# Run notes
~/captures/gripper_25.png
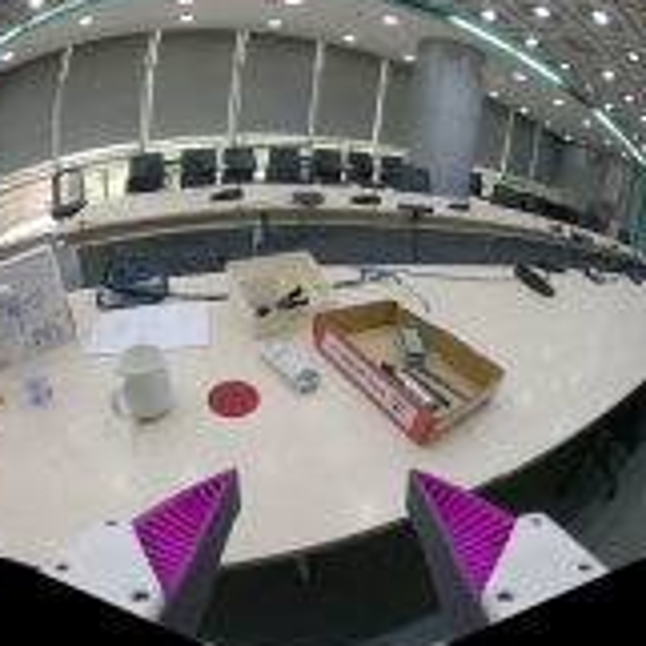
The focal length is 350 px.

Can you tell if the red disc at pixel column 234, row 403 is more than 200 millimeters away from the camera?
yes
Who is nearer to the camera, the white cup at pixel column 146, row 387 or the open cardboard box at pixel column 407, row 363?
the white cup
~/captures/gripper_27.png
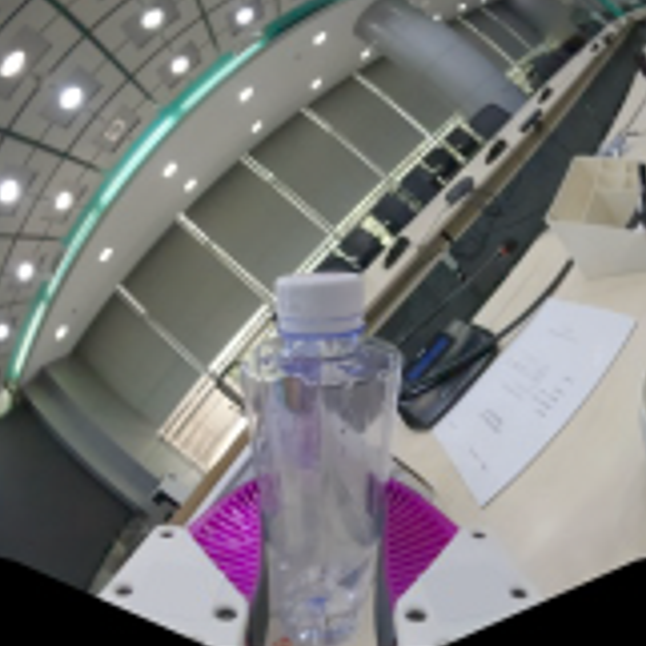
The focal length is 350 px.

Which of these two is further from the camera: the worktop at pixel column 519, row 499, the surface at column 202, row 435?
the surface at column 202, row 435
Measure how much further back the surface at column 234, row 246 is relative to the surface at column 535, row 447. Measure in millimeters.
4676 millimeters
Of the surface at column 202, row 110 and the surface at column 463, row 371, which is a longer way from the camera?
the surface at column 202, row 110
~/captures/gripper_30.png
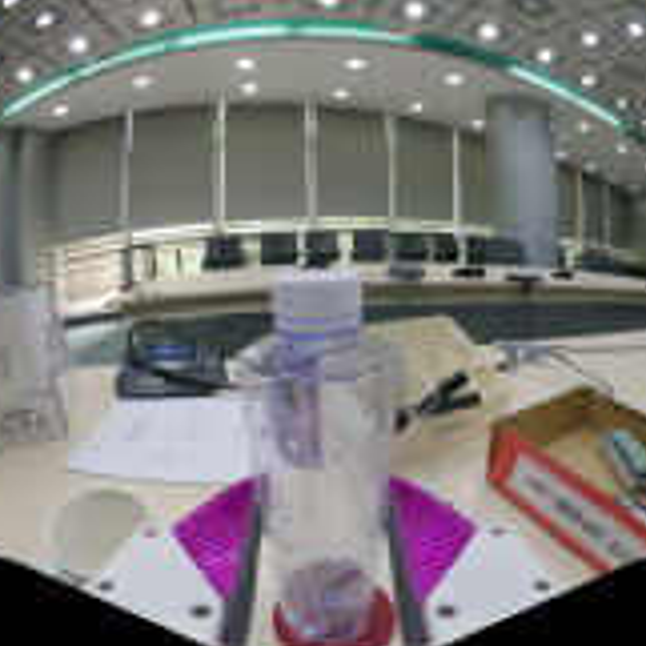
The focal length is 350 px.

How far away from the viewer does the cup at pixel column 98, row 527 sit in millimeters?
175 millimeters
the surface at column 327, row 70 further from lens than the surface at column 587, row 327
yes
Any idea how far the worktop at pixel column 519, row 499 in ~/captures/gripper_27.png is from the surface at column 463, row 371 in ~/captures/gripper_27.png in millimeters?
274 millimeters
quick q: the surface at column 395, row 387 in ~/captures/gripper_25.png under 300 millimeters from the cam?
no
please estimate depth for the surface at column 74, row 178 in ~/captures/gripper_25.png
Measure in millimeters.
3735 millimeters
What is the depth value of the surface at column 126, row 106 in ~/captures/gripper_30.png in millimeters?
3503 millimeters
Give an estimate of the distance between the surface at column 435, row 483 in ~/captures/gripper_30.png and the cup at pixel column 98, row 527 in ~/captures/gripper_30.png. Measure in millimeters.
324 millimeters
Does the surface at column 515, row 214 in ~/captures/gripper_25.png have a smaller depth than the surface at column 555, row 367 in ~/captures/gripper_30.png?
no
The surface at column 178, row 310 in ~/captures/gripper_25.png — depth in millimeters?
824 millimeters
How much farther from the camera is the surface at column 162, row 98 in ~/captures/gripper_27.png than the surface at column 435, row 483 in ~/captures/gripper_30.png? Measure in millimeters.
2012 millimeters
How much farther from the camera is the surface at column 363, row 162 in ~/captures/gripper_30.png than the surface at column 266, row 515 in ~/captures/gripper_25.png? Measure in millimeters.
4754 millimeters
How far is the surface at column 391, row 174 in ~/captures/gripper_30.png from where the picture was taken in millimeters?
5326 millimeters
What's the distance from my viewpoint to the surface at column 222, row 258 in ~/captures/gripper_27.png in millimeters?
4959 millimeters
